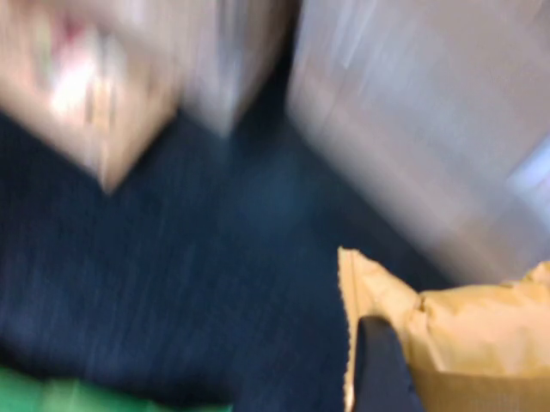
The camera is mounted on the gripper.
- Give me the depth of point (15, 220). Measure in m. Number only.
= 0.314
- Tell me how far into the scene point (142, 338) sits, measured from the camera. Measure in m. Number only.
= 0.310
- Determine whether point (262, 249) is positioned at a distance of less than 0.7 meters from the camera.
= Yes.
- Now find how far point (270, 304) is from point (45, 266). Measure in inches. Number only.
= 5.4
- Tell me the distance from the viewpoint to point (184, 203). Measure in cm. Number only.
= 32.6
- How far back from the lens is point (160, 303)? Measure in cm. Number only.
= 31.4
